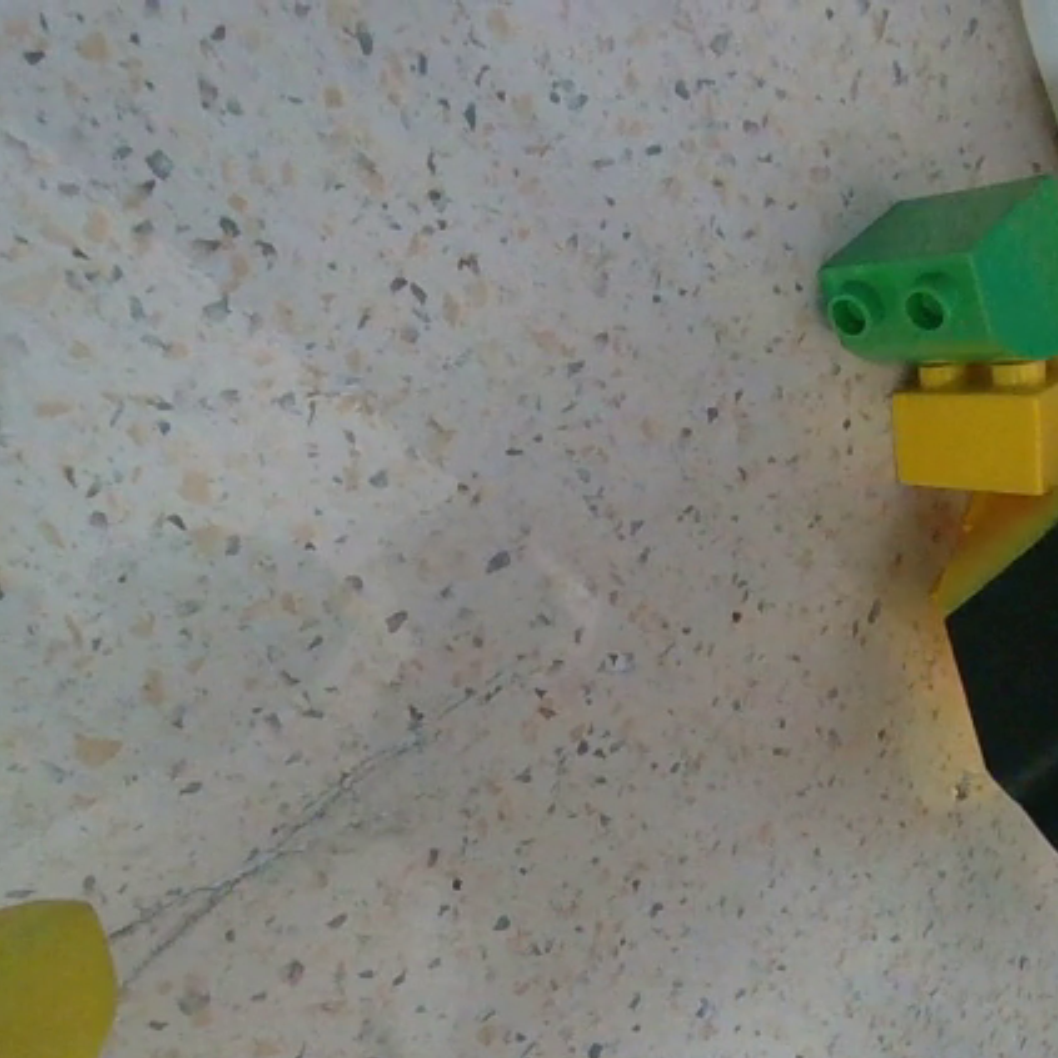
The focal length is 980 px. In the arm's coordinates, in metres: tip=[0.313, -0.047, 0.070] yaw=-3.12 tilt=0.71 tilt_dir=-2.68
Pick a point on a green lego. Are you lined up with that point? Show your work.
Green lego: at (959, 276)
Where the gripper would land if lowered vertically: (331, 775)
Offset right in the image ≈ 0.099 m
Offset up in the image ≈ 0.073 m
Image right, in the arm's axes = (cos(yaw), sin(yaw)) = (cos(-3.12), sin(-3.12)) = (-1.000, -0.022)
Image up, in the arm's axes = (-sin(yaw), cos(yaw)) = (0.022, -1.000)
Move = offset right × image right + offset up × image up = 0.099 × (-1.000, -0.022) + 0.073 × (0.022, -1.000) = (-0.097, -0.075) m
Goal = tip + move = (0.313, -0.047) + (-0.097, -0.075) = (0.216, -0.122) m
Length of the move = √((-0.097)² + (-0.075)²) = 0.123 m
Lined up (within 0.02 m)? 0.123 ≥ 0.02, so no
